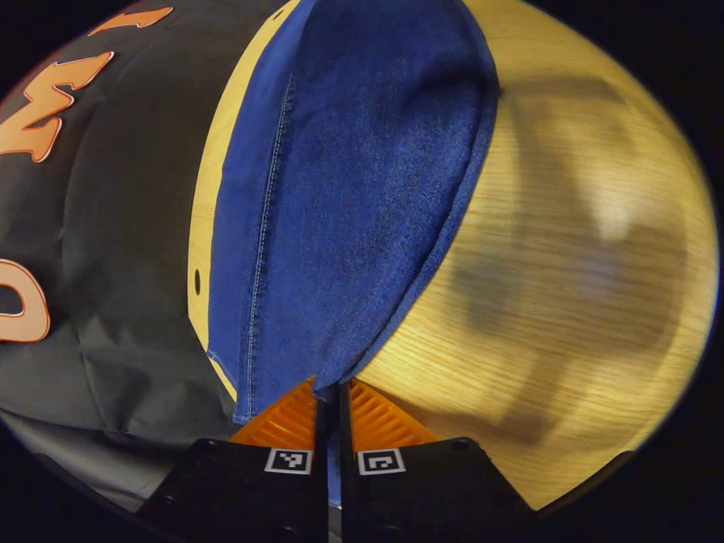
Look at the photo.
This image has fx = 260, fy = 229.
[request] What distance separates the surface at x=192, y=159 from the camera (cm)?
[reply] About 39.6 cm.
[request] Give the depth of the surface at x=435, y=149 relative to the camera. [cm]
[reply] Roughly 8.2 cm.
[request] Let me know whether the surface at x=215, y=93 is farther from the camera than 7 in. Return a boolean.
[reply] True
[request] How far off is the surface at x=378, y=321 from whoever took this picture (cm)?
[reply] I'd estimate 10.5 cm.
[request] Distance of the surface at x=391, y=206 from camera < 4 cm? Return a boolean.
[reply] False
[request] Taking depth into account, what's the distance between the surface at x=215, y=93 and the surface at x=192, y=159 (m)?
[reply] Roughly 0.189 m.
